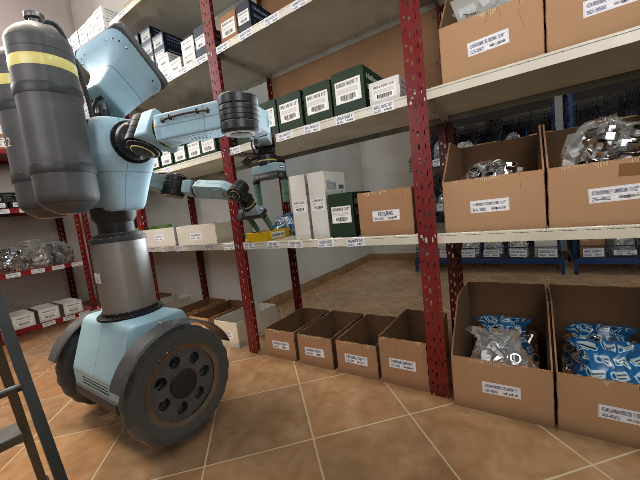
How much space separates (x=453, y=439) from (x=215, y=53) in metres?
1.623

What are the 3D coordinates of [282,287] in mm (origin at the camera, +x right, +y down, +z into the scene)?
(-269, 341, 2251)

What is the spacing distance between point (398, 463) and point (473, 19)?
1152mm

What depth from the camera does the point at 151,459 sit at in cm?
88.3

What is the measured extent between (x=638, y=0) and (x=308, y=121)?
0.870 m

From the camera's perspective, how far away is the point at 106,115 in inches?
39.16

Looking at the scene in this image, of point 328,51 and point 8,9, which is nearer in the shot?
point 328,51

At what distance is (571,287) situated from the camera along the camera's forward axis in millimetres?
1040

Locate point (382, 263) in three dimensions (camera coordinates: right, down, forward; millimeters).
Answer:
(647, 243, 3246)

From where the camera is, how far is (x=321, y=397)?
42.54 inches

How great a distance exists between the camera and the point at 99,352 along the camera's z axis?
97.4 cm

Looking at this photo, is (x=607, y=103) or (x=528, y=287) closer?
(x=528, y=287)

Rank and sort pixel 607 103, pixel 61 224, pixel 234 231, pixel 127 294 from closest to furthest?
pixel 127 294, pixel 234 231, pixel 607 103, pixel 61 224

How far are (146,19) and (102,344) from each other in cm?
176.0

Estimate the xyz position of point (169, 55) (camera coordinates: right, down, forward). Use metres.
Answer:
(-0.744, -0.912, 1.550)

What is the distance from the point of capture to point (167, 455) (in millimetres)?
891

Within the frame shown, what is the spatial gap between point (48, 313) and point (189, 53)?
2064 millimetres

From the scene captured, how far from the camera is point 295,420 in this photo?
3.208 feet

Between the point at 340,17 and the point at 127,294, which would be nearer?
the point at 127,294

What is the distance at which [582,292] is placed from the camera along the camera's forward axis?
1.026 metres

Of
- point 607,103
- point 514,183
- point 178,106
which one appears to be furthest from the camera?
point 607,103

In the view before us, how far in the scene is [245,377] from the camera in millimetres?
1272

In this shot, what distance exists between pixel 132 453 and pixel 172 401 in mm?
190
